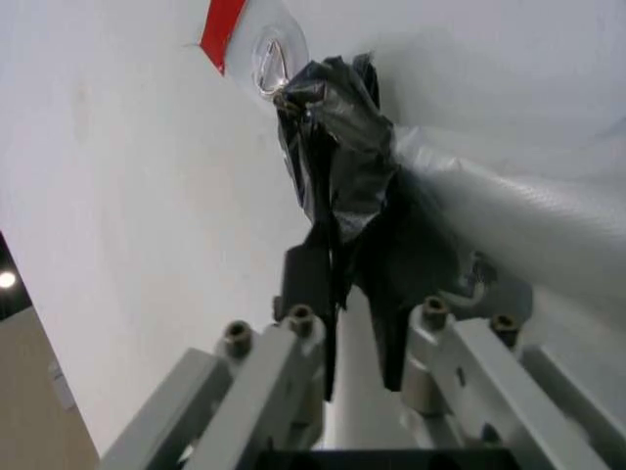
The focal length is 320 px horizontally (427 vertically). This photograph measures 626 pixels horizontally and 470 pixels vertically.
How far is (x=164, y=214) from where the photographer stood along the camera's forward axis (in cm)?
27.6

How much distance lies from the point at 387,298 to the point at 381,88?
7.2 centimetres

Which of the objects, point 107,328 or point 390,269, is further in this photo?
point 107,328

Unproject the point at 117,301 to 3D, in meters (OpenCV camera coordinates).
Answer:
(-0.244, 0.059, 0.403)

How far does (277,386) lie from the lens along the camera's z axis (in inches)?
2.62

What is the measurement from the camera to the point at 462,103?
0.115 m

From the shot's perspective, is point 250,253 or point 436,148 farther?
point 250,253

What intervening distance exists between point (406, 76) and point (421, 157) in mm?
33

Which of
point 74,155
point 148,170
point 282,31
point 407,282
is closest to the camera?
point 407,282

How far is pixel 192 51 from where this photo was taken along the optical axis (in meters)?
0.207

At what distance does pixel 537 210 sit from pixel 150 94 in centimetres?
26.1

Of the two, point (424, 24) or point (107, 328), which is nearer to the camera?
point (424, 24)

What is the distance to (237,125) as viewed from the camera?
0.639 ft

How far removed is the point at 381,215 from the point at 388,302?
23 mm

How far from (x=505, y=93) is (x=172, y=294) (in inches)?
11.28

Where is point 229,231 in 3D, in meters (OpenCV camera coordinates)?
(-0.056, -0.004, 0.222)

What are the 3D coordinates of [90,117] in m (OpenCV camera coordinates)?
(-0.229, -0.096, 0.329)

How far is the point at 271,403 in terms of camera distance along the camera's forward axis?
65mm

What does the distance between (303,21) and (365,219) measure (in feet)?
0.290

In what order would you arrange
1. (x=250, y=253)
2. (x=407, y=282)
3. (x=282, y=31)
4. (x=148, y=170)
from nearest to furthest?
1. (x=407, y=282)
2. (x=282, y=31)
3. (x=250, y=253)
4. (x=148, y=170)

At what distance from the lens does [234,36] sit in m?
0.181

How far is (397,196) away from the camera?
4.43 inches

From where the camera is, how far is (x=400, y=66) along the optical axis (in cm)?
12.7
